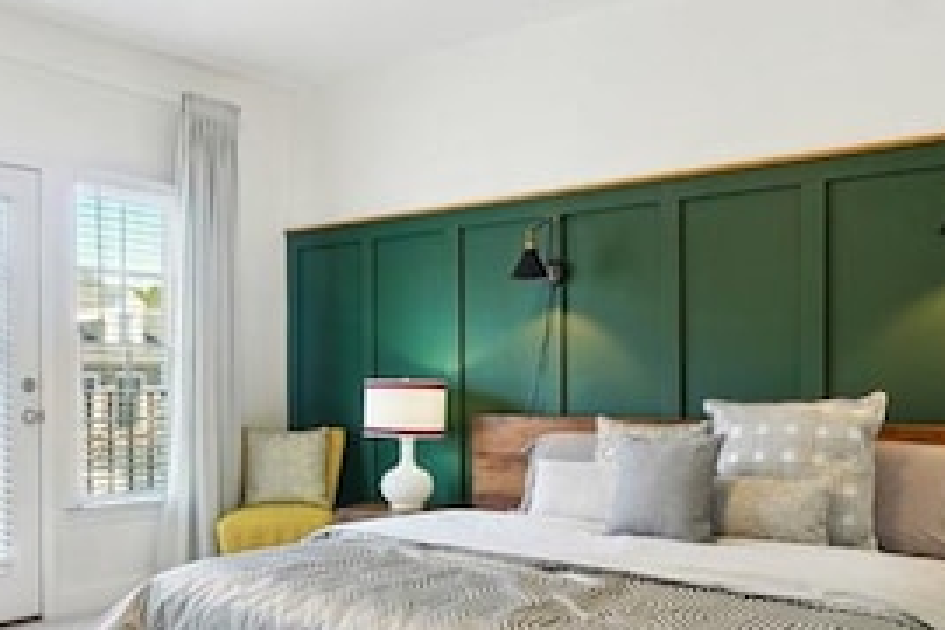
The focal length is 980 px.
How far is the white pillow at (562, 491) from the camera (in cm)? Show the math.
Edges: (527, 491), (610, 491)
Physical size ~ 31.8 cm
Size in pixels = 610 - 527 = 83 px
Depth = focal length * physical size / size in pixels = 980 * 31.8 / 83 = 375.5 cm
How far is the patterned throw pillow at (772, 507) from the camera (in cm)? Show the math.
Edges: (714, 505), (828, 512)
Physical size ~ 37.6 cm
Size in pixels = sqrt((828 - 714)**2 + (512 - 505)**2) = 114 px
Depth = focal length * physical size / size in pixels = 980 * 37.6 / 114 = 323.2 cm
